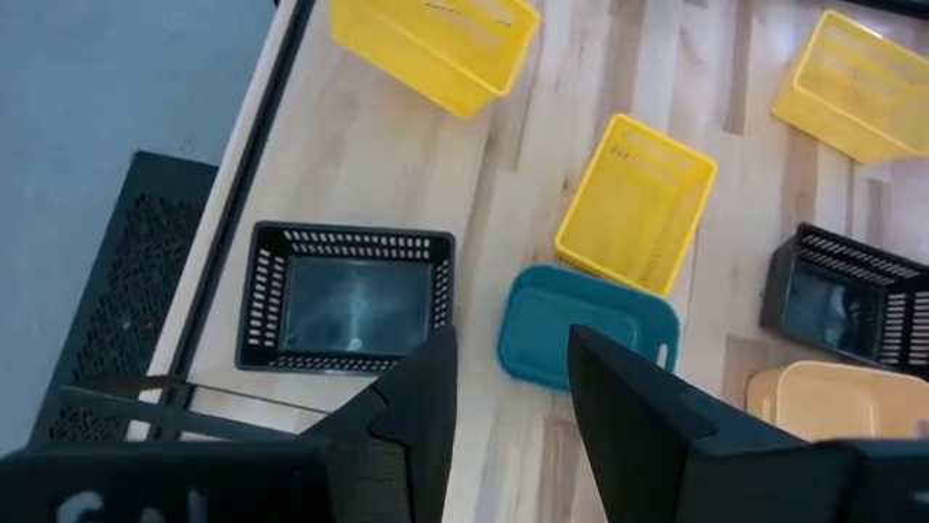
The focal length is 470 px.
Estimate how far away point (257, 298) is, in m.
0.363
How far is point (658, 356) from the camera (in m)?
0.438
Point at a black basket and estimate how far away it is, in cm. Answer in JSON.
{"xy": [350, 285], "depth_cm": 41.5}
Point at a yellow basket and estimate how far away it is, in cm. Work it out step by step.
Location: (640, 198)
Edge pixels: (582, 182), (693, 233)
Size in the image = √((693 − 582)² + (233 − 182)²) = 122 px
True size ≈ 12.3 cm
Distance from the camera = focal length × true size ÷ size in the image = 470 × 12.3 ÷ 122 = 47.4 cm
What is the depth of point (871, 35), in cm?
52.3
